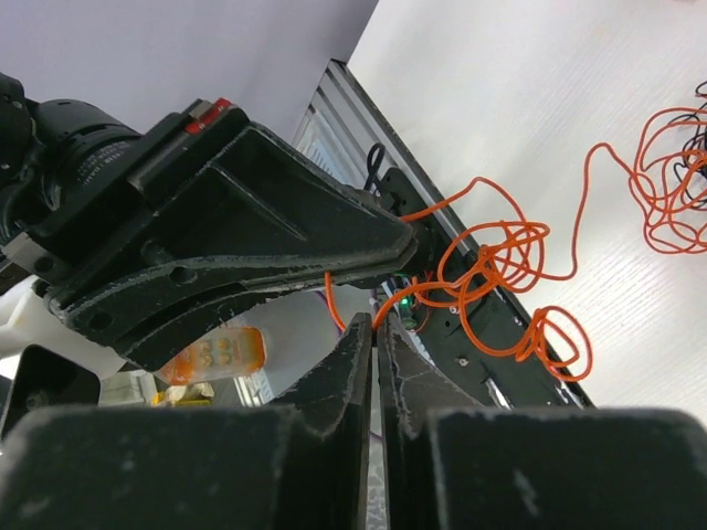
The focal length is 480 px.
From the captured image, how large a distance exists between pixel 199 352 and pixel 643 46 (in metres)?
0.669

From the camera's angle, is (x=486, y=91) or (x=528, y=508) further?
(x=486, y=91)

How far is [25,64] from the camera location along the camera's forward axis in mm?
531

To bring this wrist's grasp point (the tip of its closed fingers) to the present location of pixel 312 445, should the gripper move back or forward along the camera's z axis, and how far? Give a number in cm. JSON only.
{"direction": "back", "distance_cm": 10.9}

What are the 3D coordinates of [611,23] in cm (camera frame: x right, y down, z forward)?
(20.2, -18.9, 36.0)

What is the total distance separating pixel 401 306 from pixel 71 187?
1.249ft

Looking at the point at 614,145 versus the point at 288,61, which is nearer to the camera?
the point at 614,145

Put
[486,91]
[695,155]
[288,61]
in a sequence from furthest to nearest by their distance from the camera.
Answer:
[288,61]
[486,91]
[695,155]

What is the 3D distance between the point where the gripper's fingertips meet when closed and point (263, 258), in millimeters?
47

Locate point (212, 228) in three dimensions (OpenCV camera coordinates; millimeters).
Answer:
(-53, -14, 184)

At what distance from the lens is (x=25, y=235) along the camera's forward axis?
16.4 centimetres

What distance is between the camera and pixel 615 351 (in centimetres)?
36.2

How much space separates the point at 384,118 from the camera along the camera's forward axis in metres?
0.583

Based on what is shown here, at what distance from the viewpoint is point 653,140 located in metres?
0.337

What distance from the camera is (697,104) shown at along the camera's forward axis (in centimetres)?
31.4

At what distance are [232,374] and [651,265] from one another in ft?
2.075

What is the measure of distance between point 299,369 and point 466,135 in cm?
43.9

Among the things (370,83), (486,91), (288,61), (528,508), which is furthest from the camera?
(288,61)

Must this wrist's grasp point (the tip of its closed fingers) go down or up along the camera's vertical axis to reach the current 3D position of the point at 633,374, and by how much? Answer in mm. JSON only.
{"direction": "down", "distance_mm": 67}

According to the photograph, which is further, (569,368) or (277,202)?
(569,368)

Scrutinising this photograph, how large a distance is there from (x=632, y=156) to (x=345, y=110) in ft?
1.263

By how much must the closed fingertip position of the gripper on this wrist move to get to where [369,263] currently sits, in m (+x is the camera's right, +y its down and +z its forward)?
(-0.001, -0.018, 0.017)

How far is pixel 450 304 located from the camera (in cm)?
48.1

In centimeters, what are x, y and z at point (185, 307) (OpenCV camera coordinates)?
(-6.4, 1.6, 18.6)

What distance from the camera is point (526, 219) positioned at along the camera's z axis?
42.4 centimetres

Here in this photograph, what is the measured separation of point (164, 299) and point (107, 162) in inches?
2.71

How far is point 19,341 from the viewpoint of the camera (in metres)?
0.180
